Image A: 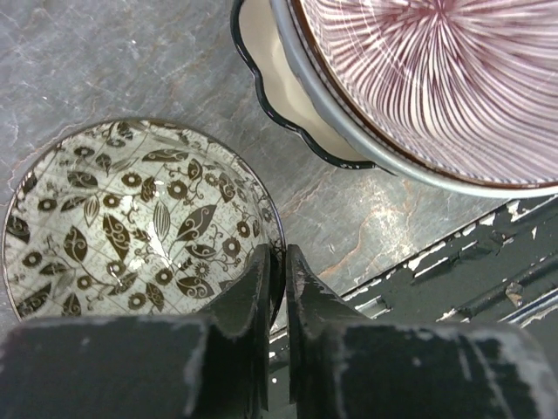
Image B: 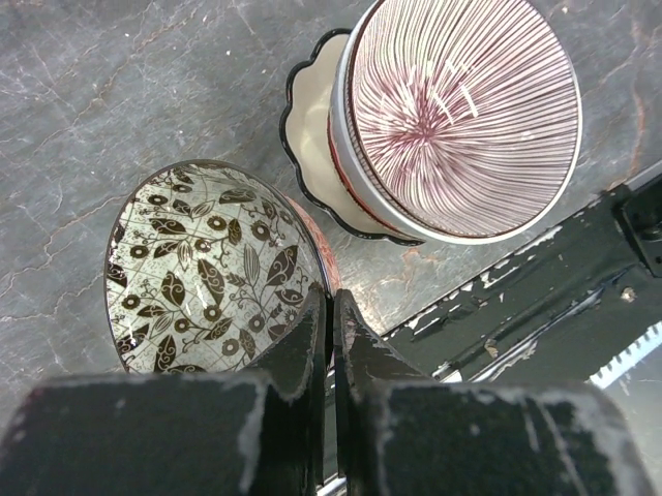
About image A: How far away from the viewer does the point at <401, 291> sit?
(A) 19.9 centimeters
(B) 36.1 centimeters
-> A
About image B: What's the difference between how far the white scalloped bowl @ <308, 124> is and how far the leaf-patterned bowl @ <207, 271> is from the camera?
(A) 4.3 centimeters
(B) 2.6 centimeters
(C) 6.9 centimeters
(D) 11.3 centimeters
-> A
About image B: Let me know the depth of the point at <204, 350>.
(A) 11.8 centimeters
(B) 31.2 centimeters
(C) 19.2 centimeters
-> C
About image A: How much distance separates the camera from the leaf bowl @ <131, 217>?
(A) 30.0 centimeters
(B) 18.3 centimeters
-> B
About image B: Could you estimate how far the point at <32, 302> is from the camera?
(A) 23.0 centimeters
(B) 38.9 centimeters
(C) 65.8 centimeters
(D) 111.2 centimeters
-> A
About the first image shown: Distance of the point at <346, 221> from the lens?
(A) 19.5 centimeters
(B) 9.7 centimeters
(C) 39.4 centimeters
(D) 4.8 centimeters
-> A
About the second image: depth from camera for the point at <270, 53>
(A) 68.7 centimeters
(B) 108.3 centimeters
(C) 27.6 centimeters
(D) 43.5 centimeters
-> C
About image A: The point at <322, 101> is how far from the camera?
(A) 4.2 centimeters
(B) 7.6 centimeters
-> B
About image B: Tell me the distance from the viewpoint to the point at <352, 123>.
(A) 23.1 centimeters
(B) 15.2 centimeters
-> B
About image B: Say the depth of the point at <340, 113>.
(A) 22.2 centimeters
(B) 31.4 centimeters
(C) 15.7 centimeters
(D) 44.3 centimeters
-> C
